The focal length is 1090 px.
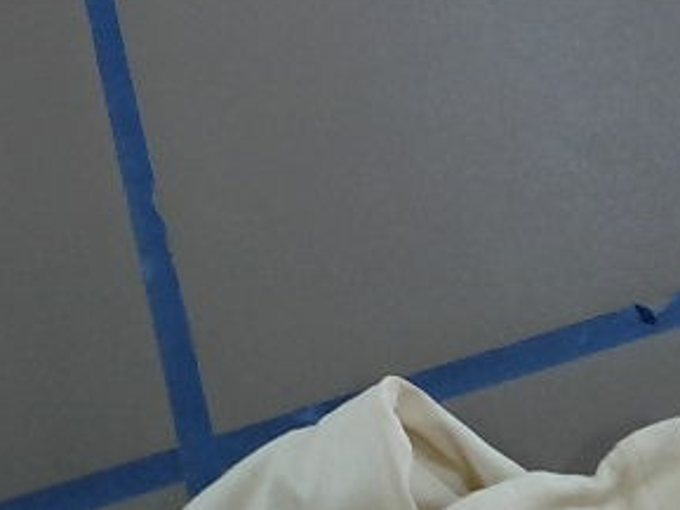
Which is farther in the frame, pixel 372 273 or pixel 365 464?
pixel 372 273

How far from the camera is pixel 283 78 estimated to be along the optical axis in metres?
0.352

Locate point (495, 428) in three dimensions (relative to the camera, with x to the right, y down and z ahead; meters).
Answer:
(0.041, 0.046, 0.286)

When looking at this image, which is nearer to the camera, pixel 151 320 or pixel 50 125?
pixel 151 320

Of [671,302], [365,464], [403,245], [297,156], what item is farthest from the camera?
[297,156]

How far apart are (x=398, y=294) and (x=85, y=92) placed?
0.430 ft

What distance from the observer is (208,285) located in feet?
1.050

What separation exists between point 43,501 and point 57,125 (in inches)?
4.92

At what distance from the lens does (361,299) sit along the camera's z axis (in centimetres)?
31.0

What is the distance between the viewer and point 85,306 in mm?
323

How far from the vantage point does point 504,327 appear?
0.299 metres

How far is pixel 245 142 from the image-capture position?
343mm

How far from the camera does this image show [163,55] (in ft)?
1.196

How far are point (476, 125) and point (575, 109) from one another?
0.030m

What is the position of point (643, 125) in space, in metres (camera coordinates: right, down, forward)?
(0.091, -0.039, 0.323)

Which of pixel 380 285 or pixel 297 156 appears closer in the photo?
pixel 380 285

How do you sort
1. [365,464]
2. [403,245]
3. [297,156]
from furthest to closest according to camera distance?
1. [297,156]
2. [403,245]
3. [365,464]

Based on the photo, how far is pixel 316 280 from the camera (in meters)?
0.315

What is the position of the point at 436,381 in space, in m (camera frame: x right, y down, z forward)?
(0.026, 0.034, 0.295)

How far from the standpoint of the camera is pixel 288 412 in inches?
11.70

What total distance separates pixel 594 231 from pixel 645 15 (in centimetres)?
8.1
